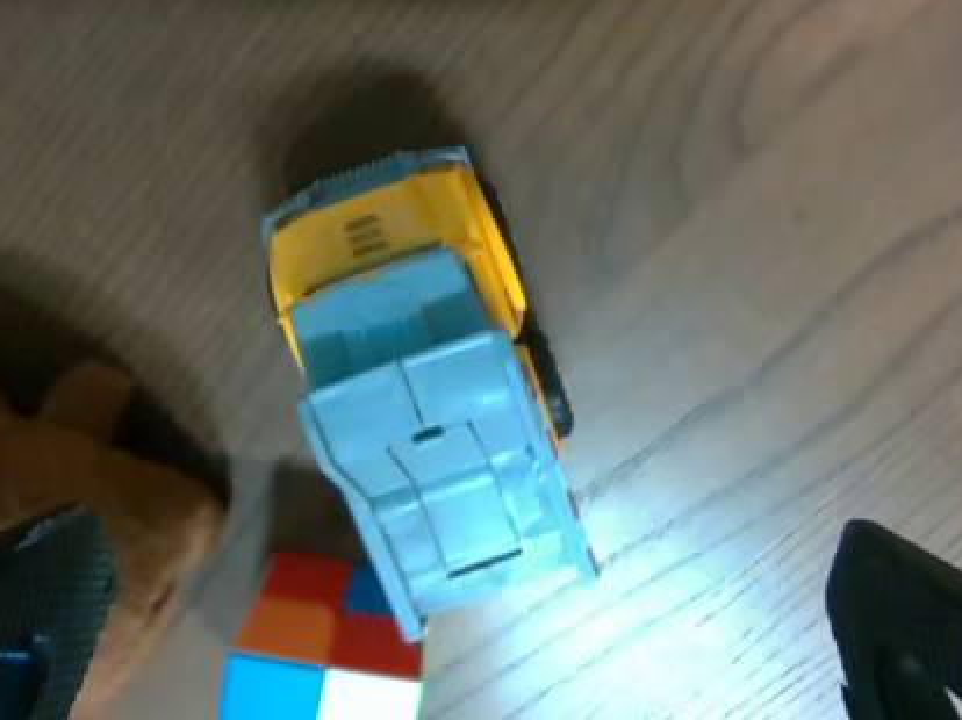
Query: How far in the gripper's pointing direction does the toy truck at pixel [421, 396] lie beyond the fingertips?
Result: 0.057 meters.
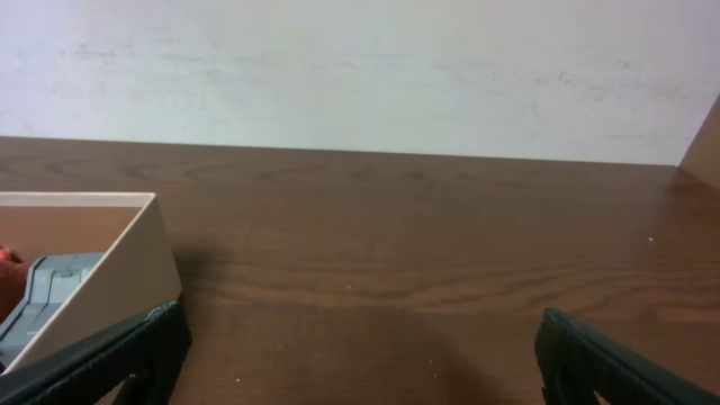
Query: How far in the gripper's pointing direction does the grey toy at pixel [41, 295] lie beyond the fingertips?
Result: 0.109 meters.
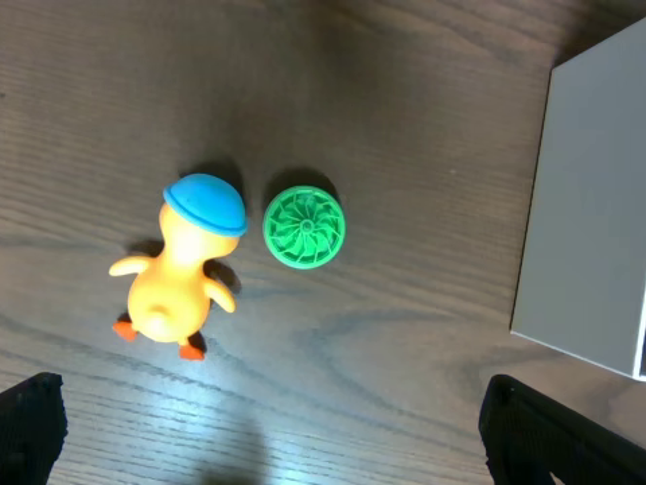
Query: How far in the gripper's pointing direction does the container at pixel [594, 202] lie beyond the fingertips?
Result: 0.158 meters.
